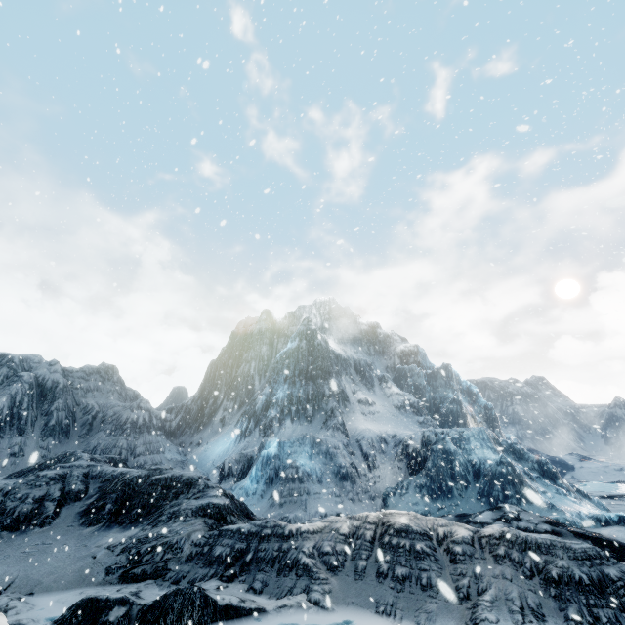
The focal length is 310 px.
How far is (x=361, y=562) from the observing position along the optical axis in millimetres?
8664

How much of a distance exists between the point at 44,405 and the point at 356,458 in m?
25.3

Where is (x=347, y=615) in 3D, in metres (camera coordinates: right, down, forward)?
(0.78, 6.86, 7.07)

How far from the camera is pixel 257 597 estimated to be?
25.7 feet

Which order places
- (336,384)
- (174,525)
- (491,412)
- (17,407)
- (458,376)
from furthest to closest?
(458,376) > (491,412) > (336,384) > (17,407) > (174,525)

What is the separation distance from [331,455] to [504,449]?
40.2ft

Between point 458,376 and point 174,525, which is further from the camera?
point 458,376

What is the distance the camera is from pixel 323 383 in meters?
34.1

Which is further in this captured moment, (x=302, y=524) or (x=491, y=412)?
(x=491, y=412)

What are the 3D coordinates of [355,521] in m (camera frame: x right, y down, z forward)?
(1.44, 6.95, 10.38)

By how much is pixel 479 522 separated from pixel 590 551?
8.21 m

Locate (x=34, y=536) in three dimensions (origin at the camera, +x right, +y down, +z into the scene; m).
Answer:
(-9.13, 7.36, 10.27)

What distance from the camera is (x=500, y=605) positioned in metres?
6.47

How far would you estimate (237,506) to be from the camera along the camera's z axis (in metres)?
12.8

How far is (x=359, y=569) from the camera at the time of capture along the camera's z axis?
27.6 ft

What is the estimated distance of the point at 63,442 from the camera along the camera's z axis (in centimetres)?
2481

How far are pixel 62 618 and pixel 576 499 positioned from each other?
24.9m

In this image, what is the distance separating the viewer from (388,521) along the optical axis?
10.0 m

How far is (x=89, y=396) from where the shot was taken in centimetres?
2986

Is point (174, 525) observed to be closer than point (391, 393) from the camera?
Yes

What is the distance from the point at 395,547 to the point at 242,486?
14.1 m

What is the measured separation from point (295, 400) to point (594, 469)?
57.6 metres

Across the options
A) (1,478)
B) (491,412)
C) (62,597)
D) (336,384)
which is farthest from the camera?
(491,412)
